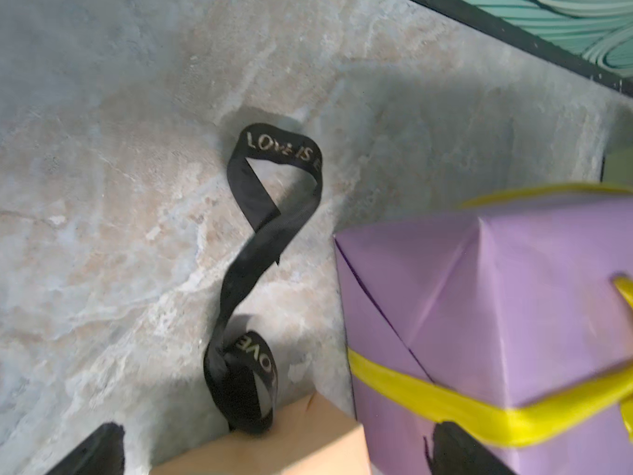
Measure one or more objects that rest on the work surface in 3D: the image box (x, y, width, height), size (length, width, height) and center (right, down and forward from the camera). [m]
- black ribbon: [203, 123, 119, 311], [0.192, 0.067, 0.034], [-0.033, 0.026, 0.213] m

